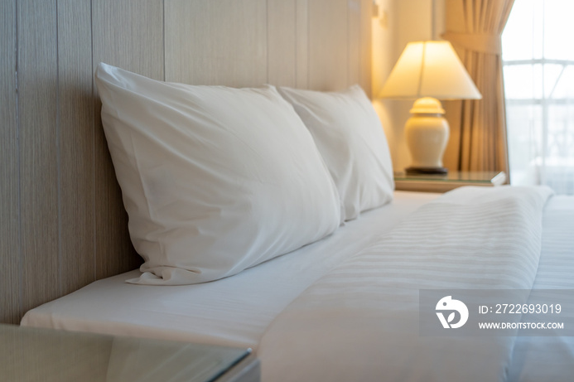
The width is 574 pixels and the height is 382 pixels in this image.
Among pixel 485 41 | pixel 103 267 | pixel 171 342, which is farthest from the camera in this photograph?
pixel 485 41

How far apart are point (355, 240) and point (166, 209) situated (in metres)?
0.53

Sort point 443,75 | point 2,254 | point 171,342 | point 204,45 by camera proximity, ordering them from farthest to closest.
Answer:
point 443,75 > point 204,45 > point 2,254 > point 171,342

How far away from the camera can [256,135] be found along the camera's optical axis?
4.16ft

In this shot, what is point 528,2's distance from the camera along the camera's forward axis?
3369 millimetres

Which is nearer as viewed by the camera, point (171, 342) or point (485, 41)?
point (171, 342)

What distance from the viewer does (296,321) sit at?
2.64 feet

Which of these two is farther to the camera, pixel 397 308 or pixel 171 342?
pixel 397 308

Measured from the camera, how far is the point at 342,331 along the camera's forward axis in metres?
0.77

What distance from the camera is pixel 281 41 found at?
205cm

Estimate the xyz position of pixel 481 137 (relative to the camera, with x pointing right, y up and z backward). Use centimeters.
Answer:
(115, 31, -356)

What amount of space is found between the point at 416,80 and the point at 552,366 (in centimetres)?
231

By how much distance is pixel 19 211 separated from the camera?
1.01 m

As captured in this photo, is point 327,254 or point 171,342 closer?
point 171,342

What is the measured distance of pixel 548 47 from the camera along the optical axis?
3.35 m

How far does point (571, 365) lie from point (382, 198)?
54.1 inches

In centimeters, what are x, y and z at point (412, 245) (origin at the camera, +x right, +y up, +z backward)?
(24, -10, -114)

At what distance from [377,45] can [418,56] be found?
1.20 feet

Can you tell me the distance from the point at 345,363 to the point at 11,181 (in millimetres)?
624

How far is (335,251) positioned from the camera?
135cm

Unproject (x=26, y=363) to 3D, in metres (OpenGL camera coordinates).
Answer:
(-0.27, -0.18, -0.62)

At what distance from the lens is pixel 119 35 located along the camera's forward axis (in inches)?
49.2

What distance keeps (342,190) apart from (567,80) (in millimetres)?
2164
